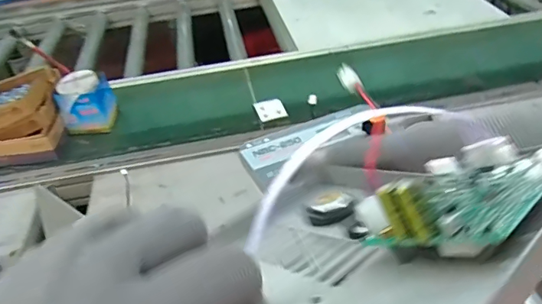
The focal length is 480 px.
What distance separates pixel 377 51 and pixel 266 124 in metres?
0.39

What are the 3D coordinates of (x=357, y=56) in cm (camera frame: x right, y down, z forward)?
(22.0, -24.1, 120.5)

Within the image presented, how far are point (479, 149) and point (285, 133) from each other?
280 mm

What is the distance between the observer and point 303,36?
1.35 meters

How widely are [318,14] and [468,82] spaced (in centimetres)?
54.5

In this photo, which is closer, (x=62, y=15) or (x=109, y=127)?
(x=109, y=127)

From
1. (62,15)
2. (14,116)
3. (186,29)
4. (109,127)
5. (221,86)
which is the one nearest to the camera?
(14,116)

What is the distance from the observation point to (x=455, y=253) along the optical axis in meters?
0.17

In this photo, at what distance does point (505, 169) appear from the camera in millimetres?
196

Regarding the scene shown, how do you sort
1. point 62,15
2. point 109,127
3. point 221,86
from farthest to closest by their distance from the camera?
point 62,15, point 221,86, point 109,127

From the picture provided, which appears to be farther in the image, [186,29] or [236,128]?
[186,29]

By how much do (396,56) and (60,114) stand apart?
80.2cm

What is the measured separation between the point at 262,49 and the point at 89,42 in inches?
23.72

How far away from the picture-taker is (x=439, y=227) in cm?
16.6

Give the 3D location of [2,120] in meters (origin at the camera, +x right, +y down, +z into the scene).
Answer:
(-0.513, -0.061, 0.910)

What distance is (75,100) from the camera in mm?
981

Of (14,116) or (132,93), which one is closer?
(14,116)

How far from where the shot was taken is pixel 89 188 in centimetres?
89.9

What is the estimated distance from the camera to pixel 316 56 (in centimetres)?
121.2

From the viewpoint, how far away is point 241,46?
142.9cm

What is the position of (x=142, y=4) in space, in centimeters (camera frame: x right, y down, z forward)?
(-45.4, -52.2, 168.6)

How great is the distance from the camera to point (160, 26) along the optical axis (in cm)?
172.0

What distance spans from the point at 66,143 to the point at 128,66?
0.46m
